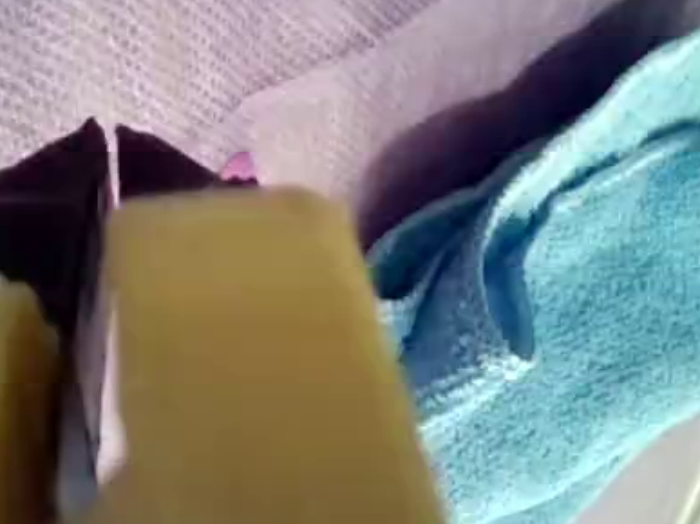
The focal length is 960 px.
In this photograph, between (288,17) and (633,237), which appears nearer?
(288,17)

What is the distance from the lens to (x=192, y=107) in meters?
0.11

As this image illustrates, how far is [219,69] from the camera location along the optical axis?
0.11 meters

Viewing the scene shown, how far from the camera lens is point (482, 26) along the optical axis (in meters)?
0.15

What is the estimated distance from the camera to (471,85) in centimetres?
16.1

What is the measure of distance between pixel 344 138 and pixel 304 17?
0.081 ft

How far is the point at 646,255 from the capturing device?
22.0 cm

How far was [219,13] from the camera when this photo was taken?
0.11 meters

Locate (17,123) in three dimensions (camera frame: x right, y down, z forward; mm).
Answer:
(-34, -14, 94)

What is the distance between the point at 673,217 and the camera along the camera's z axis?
0.725 feet

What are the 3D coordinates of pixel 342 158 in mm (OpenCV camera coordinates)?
(-1, -15, 141)

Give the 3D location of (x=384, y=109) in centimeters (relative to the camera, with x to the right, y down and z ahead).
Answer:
(0.5, -2.3, 14.3)

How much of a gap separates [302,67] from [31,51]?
0.136ft

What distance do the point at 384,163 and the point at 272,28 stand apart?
1.65 inches

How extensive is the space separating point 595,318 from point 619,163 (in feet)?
0.11

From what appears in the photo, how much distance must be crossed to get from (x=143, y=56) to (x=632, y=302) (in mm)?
145

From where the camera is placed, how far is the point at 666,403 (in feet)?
0.73

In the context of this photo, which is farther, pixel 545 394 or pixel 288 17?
pixel 545 394

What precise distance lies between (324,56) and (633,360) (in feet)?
0.40

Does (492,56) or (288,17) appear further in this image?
(492,56)

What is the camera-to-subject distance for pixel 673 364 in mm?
223
